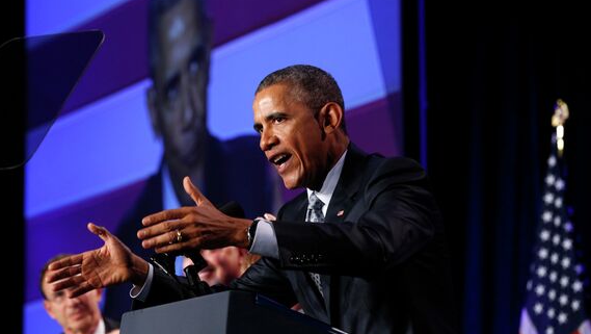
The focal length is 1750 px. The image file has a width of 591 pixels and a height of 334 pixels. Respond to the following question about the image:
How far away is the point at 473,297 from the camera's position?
9.73 m

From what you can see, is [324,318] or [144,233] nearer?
[144,233]

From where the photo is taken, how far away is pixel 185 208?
3271 mm

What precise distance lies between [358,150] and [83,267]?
3.26ft

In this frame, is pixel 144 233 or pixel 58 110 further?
pixel 58 110

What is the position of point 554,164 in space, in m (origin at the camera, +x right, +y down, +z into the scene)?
(1.44, -0.01, 9.76)

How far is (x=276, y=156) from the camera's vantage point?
181 inches

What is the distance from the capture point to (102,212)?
9.19 m

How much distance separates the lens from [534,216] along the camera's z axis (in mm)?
9957

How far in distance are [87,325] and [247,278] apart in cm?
390

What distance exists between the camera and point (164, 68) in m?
9.29

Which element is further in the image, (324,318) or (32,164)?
(32,164)

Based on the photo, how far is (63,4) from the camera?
407 inches

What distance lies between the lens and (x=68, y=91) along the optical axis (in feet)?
14.2

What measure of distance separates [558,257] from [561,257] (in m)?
0.02

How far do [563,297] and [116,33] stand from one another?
2851 millimetres

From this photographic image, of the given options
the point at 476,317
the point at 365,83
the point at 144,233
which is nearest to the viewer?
the point at 144,233

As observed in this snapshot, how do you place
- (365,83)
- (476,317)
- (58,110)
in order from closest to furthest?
(58,110), (365,83), (476,317)

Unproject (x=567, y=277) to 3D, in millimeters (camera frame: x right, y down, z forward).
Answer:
(1481, 599, 9520)

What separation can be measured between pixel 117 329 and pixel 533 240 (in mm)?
2589

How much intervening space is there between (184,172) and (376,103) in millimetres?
1303

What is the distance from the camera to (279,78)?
472 centimetres

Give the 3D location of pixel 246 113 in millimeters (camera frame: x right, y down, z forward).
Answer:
(-236, -256, 8445)
